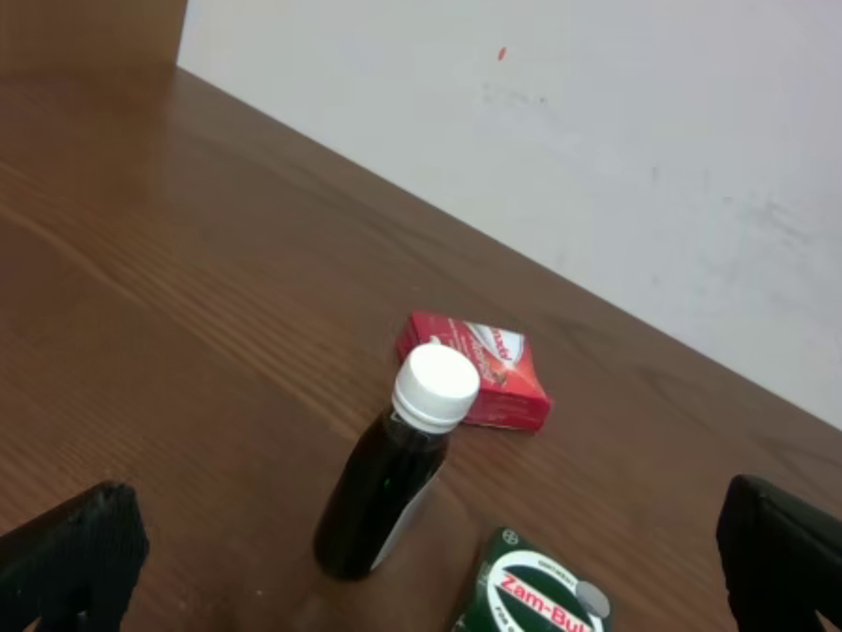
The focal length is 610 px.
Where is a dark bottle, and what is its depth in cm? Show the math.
Location: (398, 456)
Opposite edges: (359, 443), (429, 483)
Span in pixels = sqrt((429 - 359)^2 + (483 - 443)^2) = 81 px
Real span ≈ 3.2 cm
Distance from the camera = focal length * real span / span in pixels = 610 * 3.2 / 81 = 24.1 cm
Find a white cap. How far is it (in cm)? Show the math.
Location: (436, 389)
Opposite edges: (416, 426), (455, 348)
Span in pixels = sqrt((455 - 416)^2 + (426 - 348)^2) = 87 px
Real span ≈ 3.4 cm
Distance from the camera = focal length * real span / span in pixels = 610 * 3.4 / 87 = 23.8 cm
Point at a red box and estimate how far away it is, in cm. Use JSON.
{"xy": [514, 404], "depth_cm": 37.6}
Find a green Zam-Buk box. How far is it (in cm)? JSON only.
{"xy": [531, 597], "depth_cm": 26.3}
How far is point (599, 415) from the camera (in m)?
0.450
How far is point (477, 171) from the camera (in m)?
0.629
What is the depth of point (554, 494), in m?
0.362
